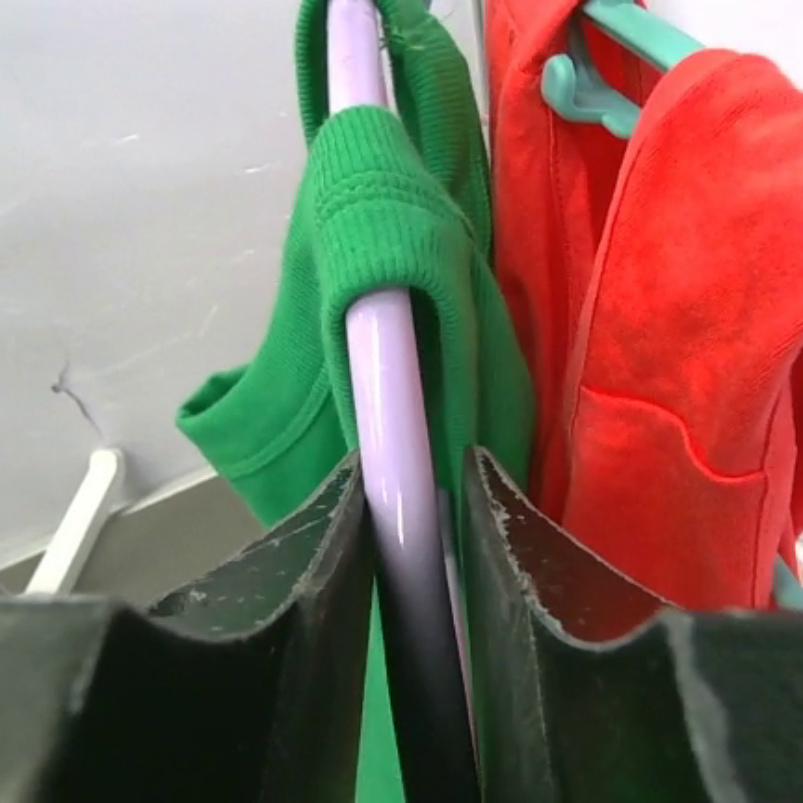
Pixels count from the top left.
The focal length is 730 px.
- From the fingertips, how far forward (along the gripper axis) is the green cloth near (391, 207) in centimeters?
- approx. 2.9 centimeters
